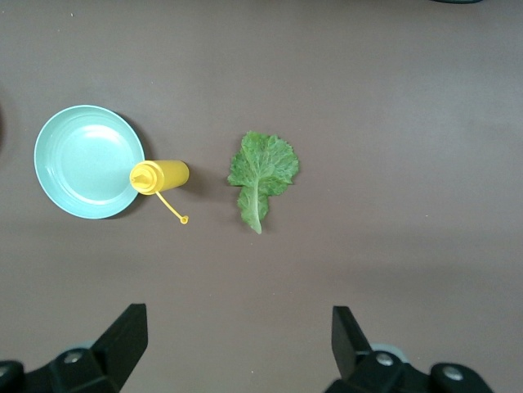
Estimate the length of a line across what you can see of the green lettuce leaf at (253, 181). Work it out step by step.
Actual size ≈ 13.9 cm
Opposite edges: (238, 205), (281, 139)
Apparent size = √((281 - 238)² + (205 - 139)²) = 79 px
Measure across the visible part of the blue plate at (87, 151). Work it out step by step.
Actual size ≈ 19.7 cm
Opposite edges: (76, 215), (98, 107)
Apparent size = √((98 - 76)² + (215 - 107)²) = 110 px
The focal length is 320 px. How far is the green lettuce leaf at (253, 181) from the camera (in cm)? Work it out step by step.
Distance = focal length · actual size / apparent size = 320 · 13.9 / 79 = 56.3 cm
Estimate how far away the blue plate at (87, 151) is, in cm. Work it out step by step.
Distance = focal length · actual size / apparent size = 320 · 19.7 / 110 = 57.3 cm
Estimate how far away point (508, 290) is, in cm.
58.5
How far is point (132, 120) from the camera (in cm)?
56.3
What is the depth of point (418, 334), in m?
0.602
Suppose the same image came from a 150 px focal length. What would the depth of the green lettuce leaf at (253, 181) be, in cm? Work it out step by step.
Distance = focal length · actual size / apparent size = 150 · 13.9 / 79 = 26.4 cm
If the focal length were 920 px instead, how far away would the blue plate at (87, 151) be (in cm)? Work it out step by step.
Distance = focal length · actual size / apparent size = 920 · 19.7 / 110 = 164.8 cm
